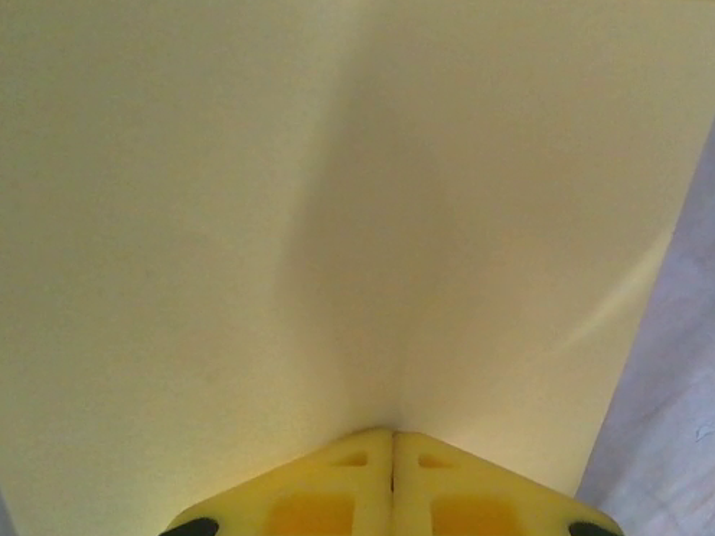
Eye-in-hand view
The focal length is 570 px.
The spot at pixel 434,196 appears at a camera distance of 0.074 meters.
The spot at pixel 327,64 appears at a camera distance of 0.058 meters.
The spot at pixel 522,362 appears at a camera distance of 0.104 meters.
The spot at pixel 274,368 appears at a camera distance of 0.073 meters.
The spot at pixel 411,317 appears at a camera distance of 0.082 meters.
